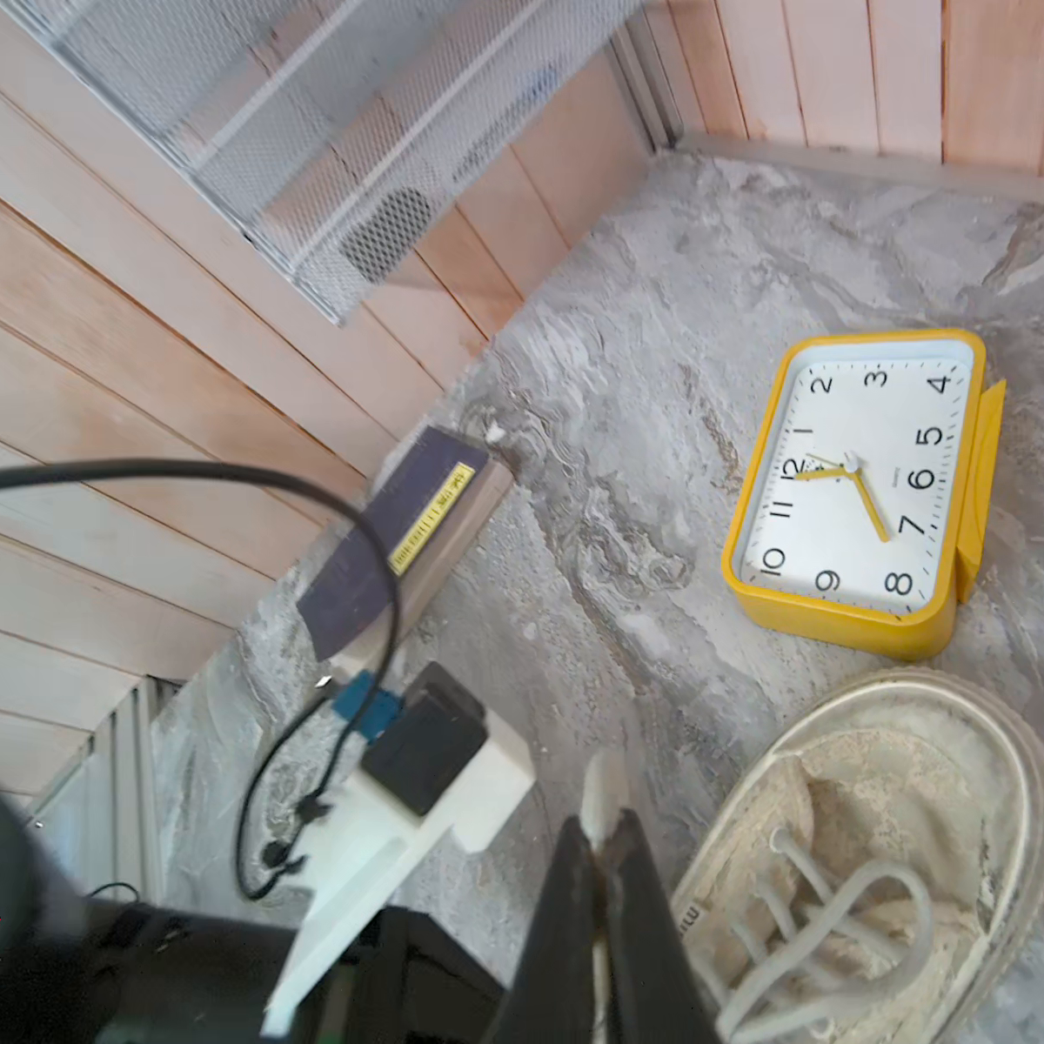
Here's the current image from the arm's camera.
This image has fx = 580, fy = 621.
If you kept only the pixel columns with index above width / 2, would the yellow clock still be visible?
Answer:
Yes.
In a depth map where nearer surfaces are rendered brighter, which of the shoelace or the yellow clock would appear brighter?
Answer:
The shoelace.
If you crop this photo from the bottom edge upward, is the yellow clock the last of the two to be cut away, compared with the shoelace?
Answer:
Yes.
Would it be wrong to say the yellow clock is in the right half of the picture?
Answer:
No.
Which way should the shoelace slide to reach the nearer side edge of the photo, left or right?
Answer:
Right.
